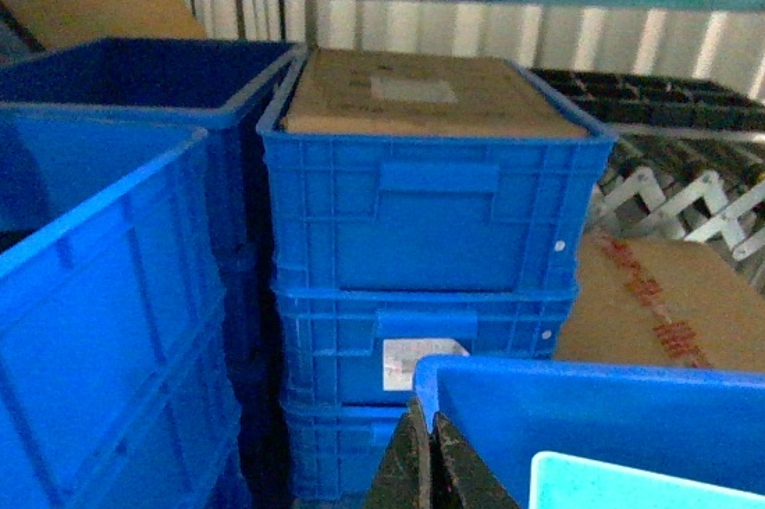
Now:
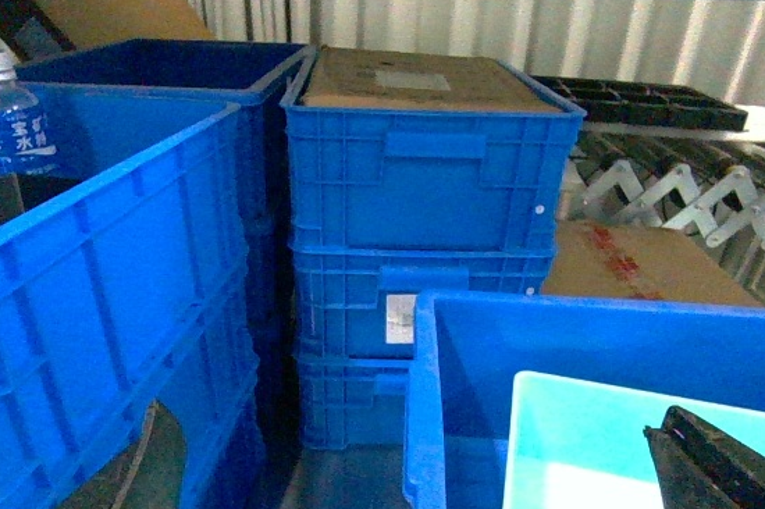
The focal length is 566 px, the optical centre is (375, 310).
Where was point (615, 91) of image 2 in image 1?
[634, 87]
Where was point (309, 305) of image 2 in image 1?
[296, 351]
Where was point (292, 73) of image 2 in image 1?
[280, 78]
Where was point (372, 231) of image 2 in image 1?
[365, 271]
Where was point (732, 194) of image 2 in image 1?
[763, 203]
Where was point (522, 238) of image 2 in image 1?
[539, 278]
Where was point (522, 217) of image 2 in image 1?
[539, 255]
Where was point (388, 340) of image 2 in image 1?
[386, 386]
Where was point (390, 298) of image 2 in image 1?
[387, 343]
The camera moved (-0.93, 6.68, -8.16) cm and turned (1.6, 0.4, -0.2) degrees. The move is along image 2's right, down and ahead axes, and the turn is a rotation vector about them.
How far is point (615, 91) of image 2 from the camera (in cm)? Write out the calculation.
Same point in image 1: (634, 87)
Lens distortion: small
Without the rotation = (634, 87) rotated by (-1.6, -0.4, 0.2) degrees = (627, 107)
Parallax in y = 107 - 91 = 16 px
Pixels from centre = 107 - 310 = -203 px
Depth = (focal length × move down - pixels from centre × move ahead) / parallax = (566 × 6.68 - (-203) × (-8.16)) / 16 = (3780.88 - 1656.48) / 16 = 2124.4 / 16 = 132.8 cm
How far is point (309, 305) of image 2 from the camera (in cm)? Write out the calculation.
Same point in image 1: (296, 351)
Lens distortion: small
Without the rotation = (296, 351) rotated by (-1.6, -0.4, 0.2) degrees = (292, 367)
Parallax in y = 367 - 305 = 62 px
Pixels from centre = 367 - 310 = 57 px
Depth = (focal length × move down - pixels from centre × move ahead) / parallax = (566 × 6.68 - 57 × (-8.16)) / 62 = (3780.88 - (-465.12)) / 62 = 4246 / 62 = 68.5 cm
